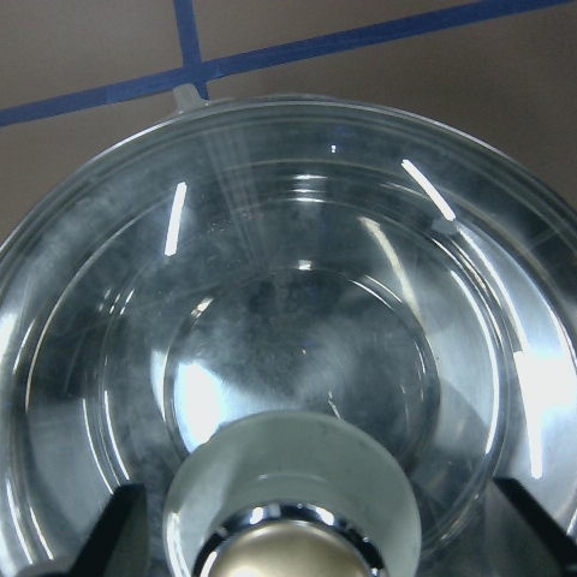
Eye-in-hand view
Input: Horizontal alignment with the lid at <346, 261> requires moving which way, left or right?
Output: Right.
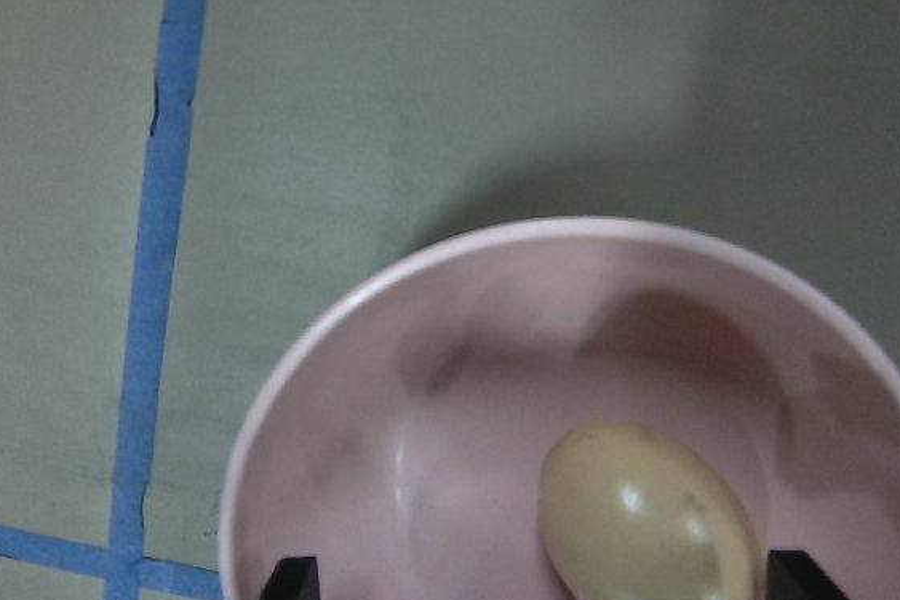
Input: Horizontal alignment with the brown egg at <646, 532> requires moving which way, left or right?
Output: Right.
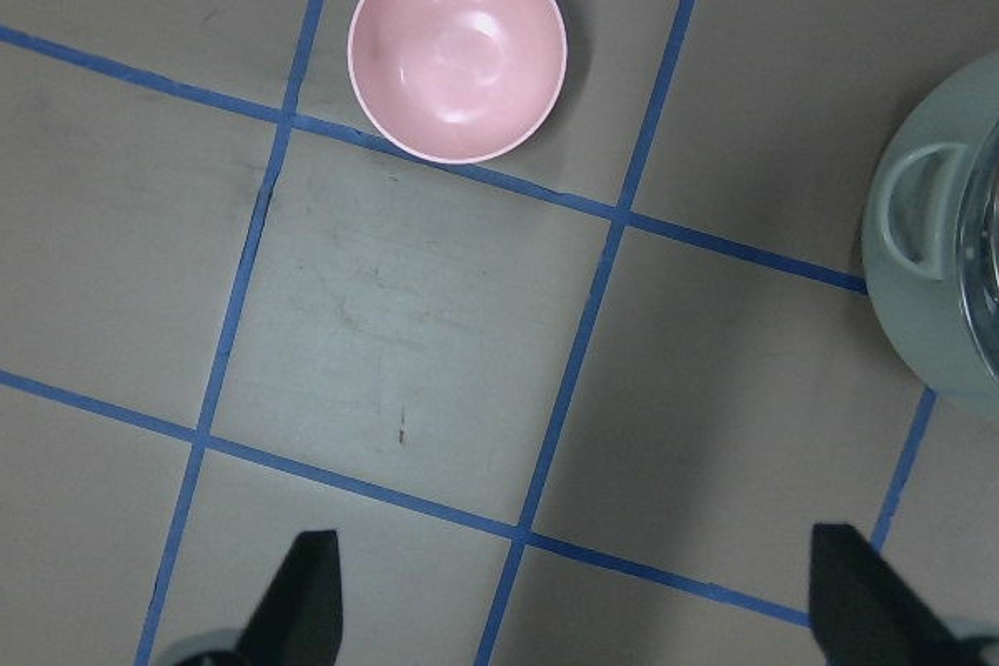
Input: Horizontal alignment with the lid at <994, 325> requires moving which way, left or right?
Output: Right.
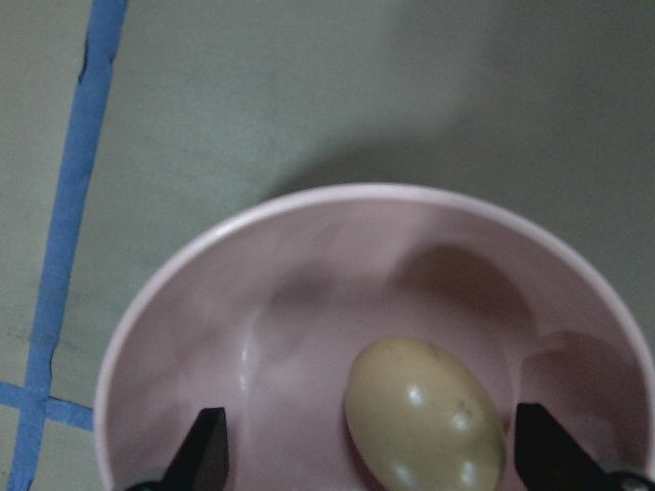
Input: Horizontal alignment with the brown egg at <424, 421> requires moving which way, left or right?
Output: Right.
